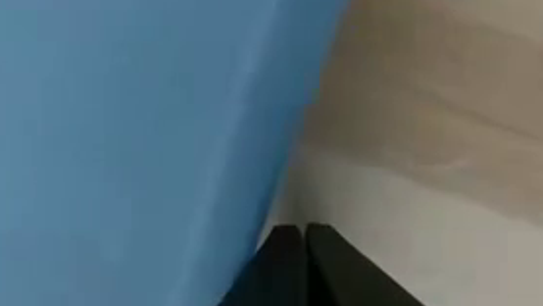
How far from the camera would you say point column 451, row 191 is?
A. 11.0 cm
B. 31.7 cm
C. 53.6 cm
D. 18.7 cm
A
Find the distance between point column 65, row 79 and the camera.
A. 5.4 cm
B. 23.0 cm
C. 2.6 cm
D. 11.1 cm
D
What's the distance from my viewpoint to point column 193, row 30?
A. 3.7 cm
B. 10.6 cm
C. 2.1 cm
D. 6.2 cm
B
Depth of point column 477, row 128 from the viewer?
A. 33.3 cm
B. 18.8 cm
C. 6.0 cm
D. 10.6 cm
D
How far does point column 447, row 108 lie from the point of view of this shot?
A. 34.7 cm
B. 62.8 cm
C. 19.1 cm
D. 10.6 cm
D
